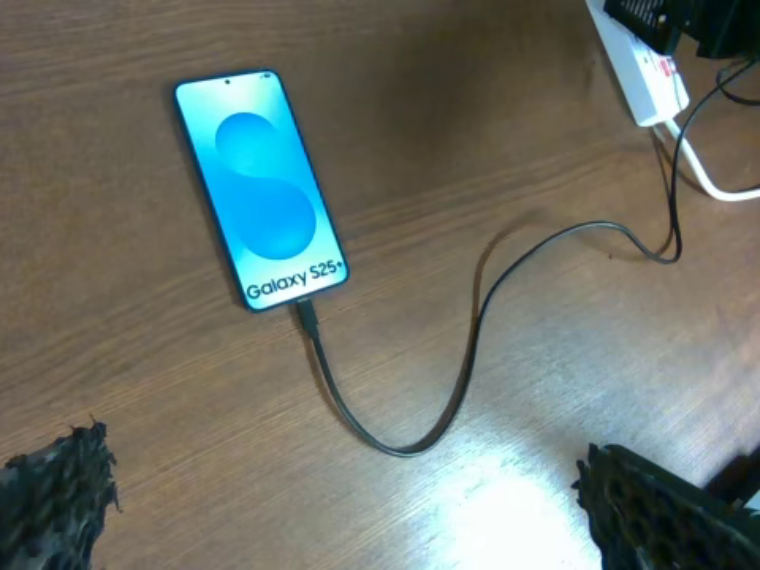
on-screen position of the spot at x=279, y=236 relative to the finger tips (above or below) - above
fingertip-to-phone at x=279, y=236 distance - 0.261 m
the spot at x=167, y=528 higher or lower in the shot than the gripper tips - lower
